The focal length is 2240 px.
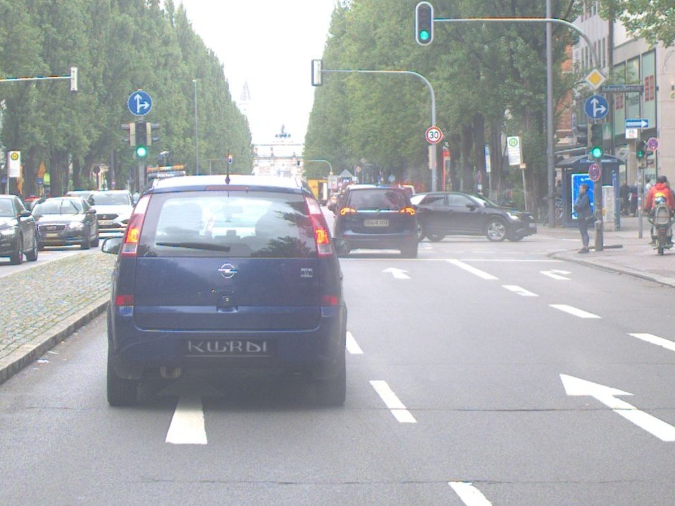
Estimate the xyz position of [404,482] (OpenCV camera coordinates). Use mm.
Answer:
(355, 1217, 11981)

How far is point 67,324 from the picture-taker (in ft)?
74.1

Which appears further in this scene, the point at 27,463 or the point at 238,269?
the point at 238,269

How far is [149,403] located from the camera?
49.2ft

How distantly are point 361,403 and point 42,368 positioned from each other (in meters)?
4.11

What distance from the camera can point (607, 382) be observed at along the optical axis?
1778 cm

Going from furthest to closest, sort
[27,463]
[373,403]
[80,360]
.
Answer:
[80,360] > [373,403] > [27,463]

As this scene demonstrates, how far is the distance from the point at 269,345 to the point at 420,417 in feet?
4.04

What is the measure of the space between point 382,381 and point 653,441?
14.5ft

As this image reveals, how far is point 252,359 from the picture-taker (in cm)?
1465

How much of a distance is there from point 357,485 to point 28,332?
10.3 m

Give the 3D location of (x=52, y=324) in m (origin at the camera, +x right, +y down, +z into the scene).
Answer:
(-2.88, 0.72, 22.58)

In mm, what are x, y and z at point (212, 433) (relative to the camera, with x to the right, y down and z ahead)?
(-789, 1133, 14158)

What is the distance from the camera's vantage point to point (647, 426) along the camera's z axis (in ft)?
47.6

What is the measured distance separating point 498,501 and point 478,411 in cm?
442

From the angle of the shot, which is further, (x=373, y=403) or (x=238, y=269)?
(x=373, y=403)

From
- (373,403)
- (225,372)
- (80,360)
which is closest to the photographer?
(225,372)

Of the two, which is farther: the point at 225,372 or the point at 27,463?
the point at 225,372

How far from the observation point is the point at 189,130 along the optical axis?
54.5 meters

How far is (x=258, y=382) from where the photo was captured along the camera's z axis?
50.2 ft

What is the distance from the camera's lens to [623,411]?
1557cm

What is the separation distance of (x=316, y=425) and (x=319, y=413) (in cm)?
67

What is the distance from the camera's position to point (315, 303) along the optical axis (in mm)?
14774
